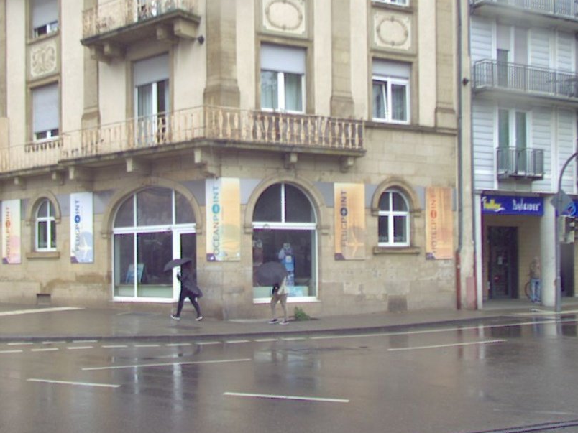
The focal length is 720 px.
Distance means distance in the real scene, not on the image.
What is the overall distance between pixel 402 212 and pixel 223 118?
9428 mm

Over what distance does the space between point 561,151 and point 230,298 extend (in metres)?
14.2

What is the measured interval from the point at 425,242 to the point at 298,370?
5854 mm

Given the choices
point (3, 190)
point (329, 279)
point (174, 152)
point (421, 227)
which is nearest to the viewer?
point (174, 152)

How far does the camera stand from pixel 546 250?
2684cm

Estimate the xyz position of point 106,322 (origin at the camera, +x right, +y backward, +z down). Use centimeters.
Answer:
(-571, -2177, 320)

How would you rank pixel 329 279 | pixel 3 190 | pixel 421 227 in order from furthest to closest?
pixel 3 190, pixel 421 227, pixel 329 279

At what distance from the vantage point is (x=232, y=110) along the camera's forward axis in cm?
1913

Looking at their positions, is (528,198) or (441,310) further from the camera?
(528,198)

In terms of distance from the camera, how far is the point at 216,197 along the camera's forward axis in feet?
63.8

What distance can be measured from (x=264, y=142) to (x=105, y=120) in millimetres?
5767

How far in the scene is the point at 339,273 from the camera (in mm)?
21229

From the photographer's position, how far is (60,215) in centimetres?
2303

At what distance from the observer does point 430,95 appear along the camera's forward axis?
77.4ft

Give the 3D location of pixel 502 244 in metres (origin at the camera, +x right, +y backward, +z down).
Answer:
(10.72, -38.34, 1.45)

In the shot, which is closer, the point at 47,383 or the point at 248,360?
the point at 248,360

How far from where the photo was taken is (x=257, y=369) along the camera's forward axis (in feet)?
65.1

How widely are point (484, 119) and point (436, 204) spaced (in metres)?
3.74

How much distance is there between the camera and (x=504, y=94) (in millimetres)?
24878

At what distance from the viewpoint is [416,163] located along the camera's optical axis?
23.1 meters

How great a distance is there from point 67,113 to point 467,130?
13.1 metres

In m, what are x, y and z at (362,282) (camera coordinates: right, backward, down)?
(2.14, -21.65, 1.93)

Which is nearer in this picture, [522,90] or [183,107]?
[183,107]
